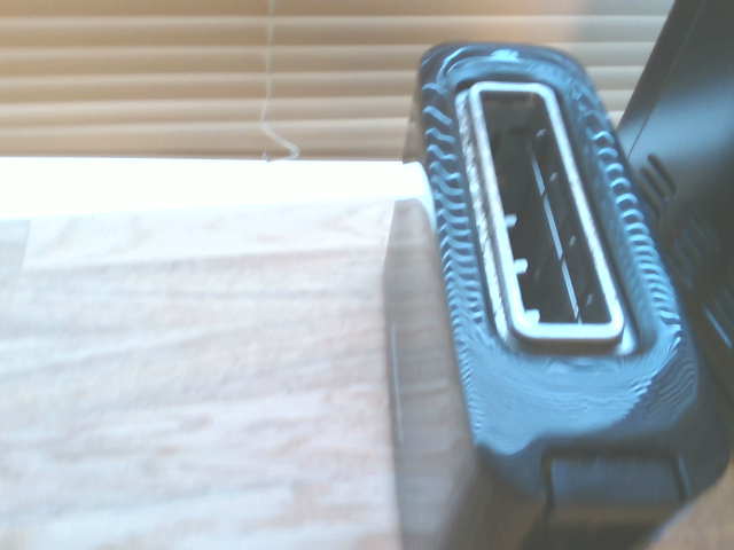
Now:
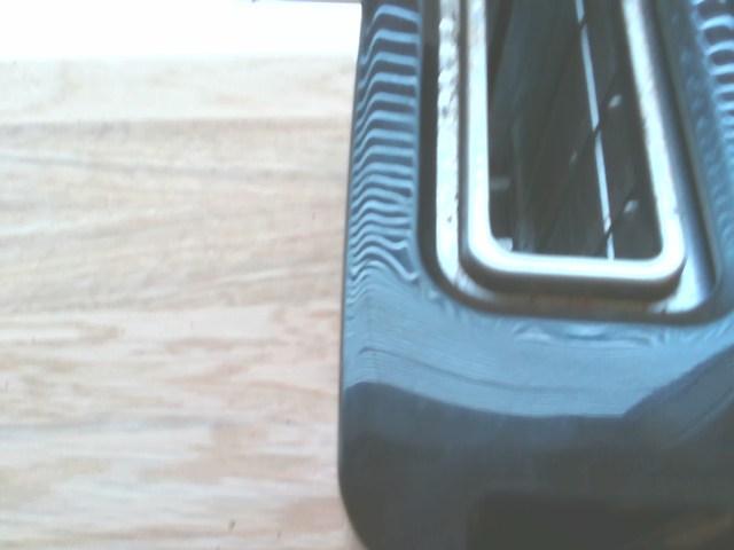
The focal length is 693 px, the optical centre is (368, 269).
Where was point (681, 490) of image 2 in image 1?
[642, 439]
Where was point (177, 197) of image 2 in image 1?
[238, 314]
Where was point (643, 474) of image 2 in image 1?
[622, 432]
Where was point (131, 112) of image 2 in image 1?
[193, 252]
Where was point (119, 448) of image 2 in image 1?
[222, 507]
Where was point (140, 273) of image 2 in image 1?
[218, 373]
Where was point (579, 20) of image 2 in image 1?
[541, 193]
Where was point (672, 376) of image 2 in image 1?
[629, 384]
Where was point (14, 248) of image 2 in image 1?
[116, 361]
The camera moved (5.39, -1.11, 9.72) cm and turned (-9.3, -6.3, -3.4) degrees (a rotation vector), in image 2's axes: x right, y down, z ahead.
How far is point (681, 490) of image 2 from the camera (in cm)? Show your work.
Match in image 1: (642, 439)
Lens distortion: small
Without the rotation = (642, 439) rotated by (9.3, 6.3, 3.4) degrees = (717, 347)
Parallax in y = 347 - 490 = -143 px
Pixels from centre = 347 - 269 = 78 px
Depth = (focal length * move down - pixels from centre * move ahead) / parallax = (693 * (-1.11) - 78 * 9.72) / (-143) = (-769.23 - 758.16) / (-143) = -1527.39 / (-143) = 10.7 cm
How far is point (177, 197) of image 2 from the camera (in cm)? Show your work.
Match in image 1: (238, 314)
Lens distortion: small
Without the rotation = (238, 314) rotated by (9.3, 6.3, 3.4) degrees = (316, 196)
Parallax in x = 316 - 177 = 139 px
Pixels from centre = 316 - 368 = -52 px
Depth = (focal length * move right - pixels from centre * move ahead) / parallax = (693 * 5.39 - (-52) * 9.72) / 139 = (3735.27 - (-505.44)) / 139 = 4240.71 / 139 = 30.5 cm
